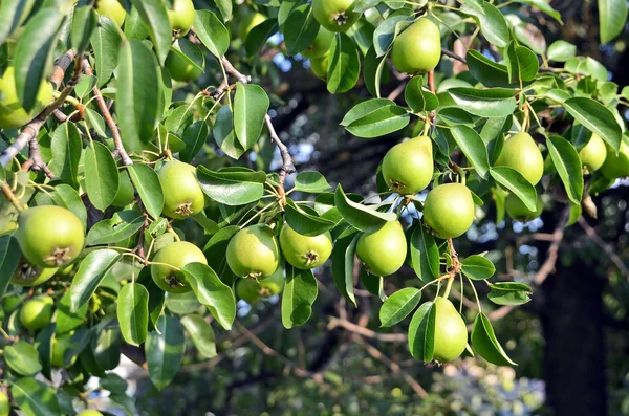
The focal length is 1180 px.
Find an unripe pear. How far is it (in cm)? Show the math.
Pixel: (449, 331)
Edge pixels: (445, 298), (450, 360)
Size in pixels = sqrt((450 - 445)^2 + (360 - 298)^2) = 62 px
Physical size: about 5.2 cm
Depth = focal length * physical size / size in pixels = 1180 * 5.2 / 62 = 99.0 cm
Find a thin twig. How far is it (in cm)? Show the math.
Pixel: (108, 118)
Edge pixels: (83, 60), (128, 165)
Size in pixels = sqrt((128 - 83)^2 + (165 - 60)^2) = 114 px
Physical size: about 9.4 cm
Depth = focal length * physical size / size in pixels = 1180 * 9.4 / 114 = 97.3 cm
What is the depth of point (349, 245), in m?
1.01
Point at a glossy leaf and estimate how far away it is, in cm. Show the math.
Pixel: (165, 351)
Edge pixels: (158, 389), (170, 316)
Size in pixels = sqrt((170 - 158)^2 + (389 - 316)^2) = 74 px
Physical size: about 7.2 cm
Depth = focal length * physical size / size in pixels = 1180 * 7.2 / 74 = 114.8 cm
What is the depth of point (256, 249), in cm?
96.1
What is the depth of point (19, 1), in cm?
82.2
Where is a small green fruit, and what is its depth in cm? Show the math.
Pixel: (49, 236)
Edge pixels: (19, 225), (82, 246)
Size in pixels = sqrt((82 - 19)^2 + (246 - 225)^2) = 66 px
Physical size: about 4.7 cm
Depth = focal length * physical size / size in pixels = 1180 * 4.7 / 66 = 84.0 cm
